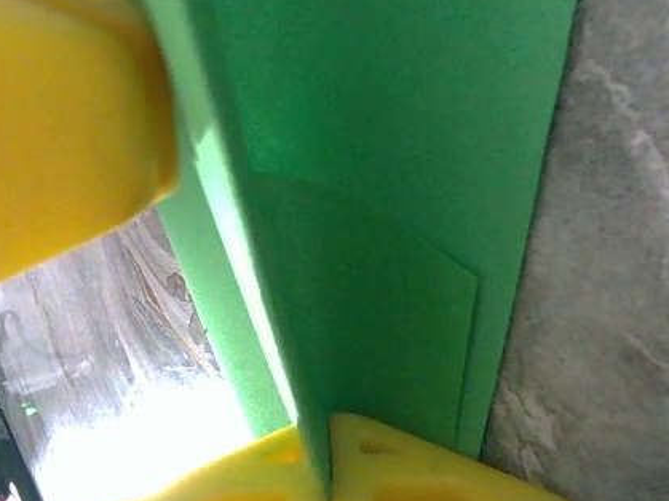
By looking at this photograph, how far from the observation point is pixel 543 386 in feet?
0.224

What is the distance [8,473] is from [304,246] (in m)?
0.415

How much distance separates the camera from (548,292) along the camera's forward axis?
2.54 inches

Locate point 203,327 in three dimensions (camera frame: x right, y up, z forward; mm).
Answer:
(-28, -16, 134)

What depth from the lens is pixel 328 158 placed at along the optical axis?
7.3 centimetres

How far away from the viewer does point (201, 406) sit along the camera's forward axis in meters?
0.145

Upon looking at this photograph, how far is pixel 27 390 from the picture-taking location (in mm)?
328

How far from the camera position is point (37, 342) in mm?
277

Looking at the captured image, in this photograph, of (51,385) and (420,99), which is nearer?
(420,99)

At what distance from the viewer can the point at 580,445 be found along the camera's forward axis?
0.066 metres

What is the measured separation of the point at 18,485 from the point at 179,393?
0.311 meters

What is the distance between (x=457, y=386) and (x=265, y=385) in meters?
0.045

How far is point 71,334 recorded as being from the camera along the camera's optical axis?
8.88 inches

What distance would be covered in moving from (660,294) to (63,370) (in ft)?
0.789

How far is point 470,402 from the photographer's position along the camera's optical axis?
0.076 m

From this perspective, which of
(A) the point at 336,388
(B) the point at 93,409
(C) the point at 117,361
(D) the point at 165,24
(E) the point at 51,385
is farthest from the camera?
(E) the point at 51,385

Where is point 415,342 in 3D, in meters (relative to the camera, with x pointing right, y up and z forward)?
(0.010, -0.011, 0.077)

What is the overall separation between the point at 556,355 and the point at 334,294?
28 millimetres

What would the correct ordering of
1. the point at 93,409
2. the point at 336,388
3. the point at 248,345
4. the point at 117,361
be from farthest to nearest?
the point at 93,409
the point at 117,361
the point at 248,345
the point at 336,388

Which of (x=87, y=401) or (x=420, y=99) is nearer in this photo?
(x=420, y=99)

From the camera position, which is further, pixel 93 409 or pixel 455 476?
pixel 93 409

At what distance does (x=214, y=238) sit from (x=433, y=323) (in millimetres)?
50

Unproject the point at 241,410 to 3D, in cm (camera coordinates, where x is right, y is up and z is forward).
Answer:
(-1.8, -3.1, 12.1)
